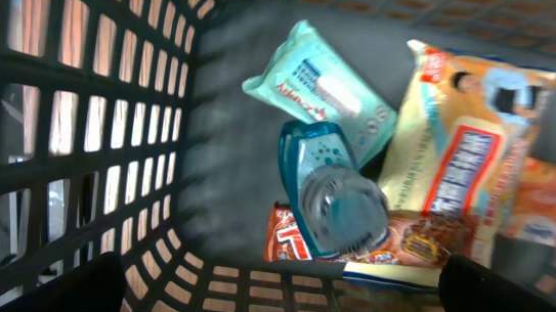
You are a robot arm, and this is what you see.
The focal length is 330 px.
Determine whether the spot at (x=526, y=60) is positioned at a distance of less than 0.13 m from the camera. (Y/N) N.
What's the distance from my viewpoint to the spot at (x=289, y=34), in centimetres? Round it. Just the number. 29
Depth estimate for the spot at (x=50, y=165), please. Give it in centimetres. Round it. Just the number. 13
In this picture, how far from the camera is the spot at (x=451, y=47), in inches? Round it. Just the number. 12
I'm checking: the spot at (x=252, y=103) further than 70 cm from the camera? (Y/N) N.
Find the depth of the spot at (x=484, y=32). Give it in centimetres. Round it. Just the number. 27
